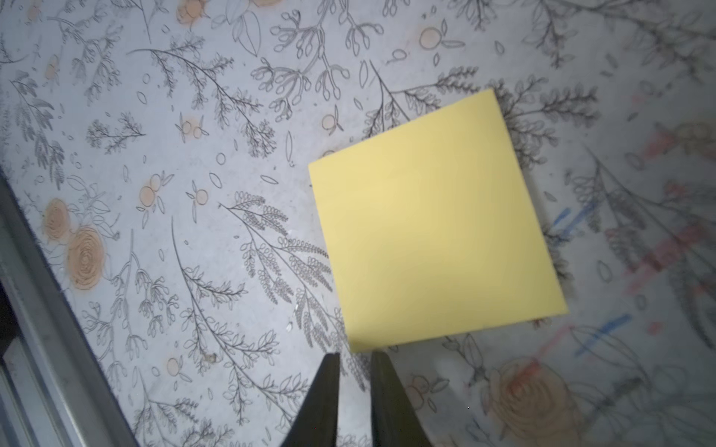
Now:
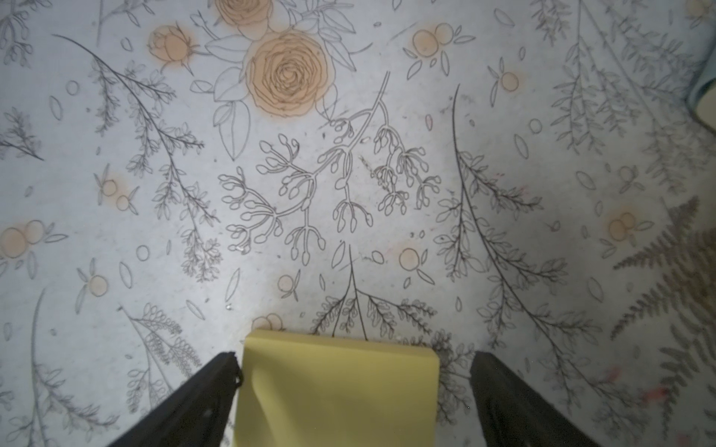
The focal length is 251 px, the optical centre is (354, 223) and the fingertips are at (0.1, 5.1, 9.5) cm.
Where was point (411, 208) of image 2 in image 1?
out of view
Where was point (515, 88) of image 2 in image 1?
out of view
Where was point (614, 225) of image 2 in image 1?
out of view
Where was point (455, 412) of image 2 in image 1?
[540, 150]
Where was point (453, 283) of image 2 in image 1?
[485, 32]
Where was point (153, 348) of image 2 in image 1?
[250, 222]
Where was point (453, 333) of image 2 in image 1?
[505, 77]
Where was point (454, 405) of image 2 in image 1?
[535, 144]
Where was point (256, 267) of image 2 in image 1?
[301, 122]
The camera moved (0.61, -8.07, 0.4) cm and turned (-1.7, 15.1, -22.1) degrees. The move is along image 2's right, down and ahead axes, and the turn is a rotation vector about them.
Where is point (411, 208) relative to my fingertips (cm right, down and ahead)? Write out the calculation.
Same point in image 1: out of view, so can't triangulate
Depth: about 11.2 cm
Right of the camera = (x - centre x) * depth / focal length = (411 - 354) * 11.2 / 251 = 2.5 cm
Down from the camera = (y - centre y) * depth / focal length = (208 - 223) * 11.2 / 251 = -0.7 cm
From the fingertips = (right, down, depth) - fingertips = (2.5, -0.7, 11.2) - (0.1, 5.1, 9.5) = (2.4, -5.8, 1.7) cm
If I closed now, would that point be between the fingertips? no
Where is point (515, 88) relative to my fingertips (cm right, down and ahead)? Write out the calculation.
Same point in image 1: out of view, so can't triangulate
Depth: about 11.6 cm
Right of the camera: about 7.5 cm
Down from the camera: about -5.9 cm
From the fingertips = (right, down, depth) - fingertips = (7.5, -5.9, 11.6) - (0.1, 5.1, 9.5) = (7.4, -11.0, 2.1) cm
If I closed now, would that point be between the fingertips? no
